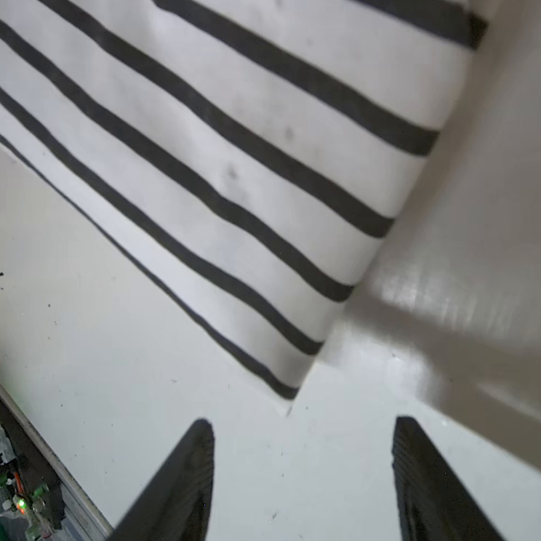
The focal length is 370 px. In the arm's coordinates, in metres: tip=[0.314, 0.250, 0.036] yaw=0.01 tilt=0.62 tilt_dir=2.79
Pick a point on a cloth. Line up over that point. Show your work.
Cloth: pixel (214, 64)
Going straight down, the gripper lands at: (347, 378)
Error right in the picture: about -0.021 m
Error up in the picture: about 0.085 m
Picture right, in the arm's axes = (cos(yaw), sin(yaw)) = (cos(0.01), sin(0.01)) = (1.000, 0.010)
Picture up, in the arm's axes = (-sin(yaw), cos(yaw)) = (-0.010, 1.000)
Move = error right * picture right + error up * picture up = -0.021 * (1.000, 0.010) + 0.085 * (-0.010, 1.000) = (-0.022, 0.085) m
Goal = tip + move = (0.314, 0.250) + (-0.022, 0.085) = (0.292, 0.335) m
Distance to move = sqrt((-0.022)^2 + 0.085^2) = 0.088 m
Lined up to begin with (within 0.02 m)? 0.088 >= 0.02, so no
